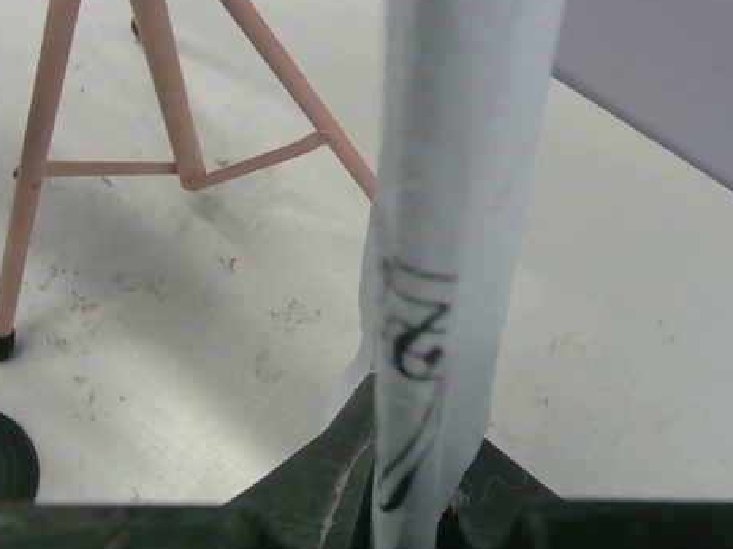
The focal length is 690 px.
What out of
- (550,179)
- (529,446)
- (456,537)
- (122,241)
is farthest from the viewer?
(550,179)

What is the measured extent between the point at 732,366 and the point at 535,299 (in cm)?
17.2

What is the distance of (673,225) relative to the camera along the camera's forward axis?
601 mm

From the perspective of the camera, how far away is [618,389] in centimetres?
52.7

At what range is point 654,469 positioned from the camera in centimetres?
50.1

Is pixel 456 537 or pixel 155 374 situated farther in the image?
pixel 155 374

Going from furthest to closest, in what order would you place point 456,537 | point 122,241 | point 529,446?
point 122,241 → point 529,446 → point 456,537

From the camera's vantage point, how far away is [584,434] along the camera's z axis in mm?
509

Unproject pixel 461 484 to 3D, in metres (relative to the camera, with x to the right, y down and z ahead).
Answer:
(0.012, 0.026, 0.085)

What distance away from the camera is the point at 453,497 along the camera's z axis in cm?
8.0

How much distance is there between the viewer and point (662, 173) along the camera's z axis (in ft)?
2.053

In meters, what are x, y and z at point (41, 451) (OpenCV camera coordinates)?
(-0.219, 0.121, 0.476)

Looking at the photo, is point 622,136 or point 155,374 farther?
point 622,136

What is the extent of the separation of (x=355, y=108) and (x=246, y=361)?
0.254 meters

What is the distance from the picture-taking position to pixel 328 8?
2.230 feet

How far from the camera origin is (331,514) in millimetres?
75

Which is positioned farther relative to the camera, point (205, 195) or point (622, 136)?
point (622, 136)

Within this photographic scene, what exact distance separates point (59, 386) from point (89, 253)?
107 mm

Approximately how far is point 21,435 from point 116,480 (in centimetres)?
7.1

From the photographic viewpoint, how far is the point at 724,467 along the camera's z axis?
1.656 feet

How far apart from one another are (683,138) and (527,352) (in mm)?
266

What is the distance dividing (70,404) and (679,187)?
0.542 metres

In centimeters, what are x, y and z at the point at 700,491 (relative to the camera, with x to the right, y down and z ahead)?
(25.3, 16.4, 49.5)
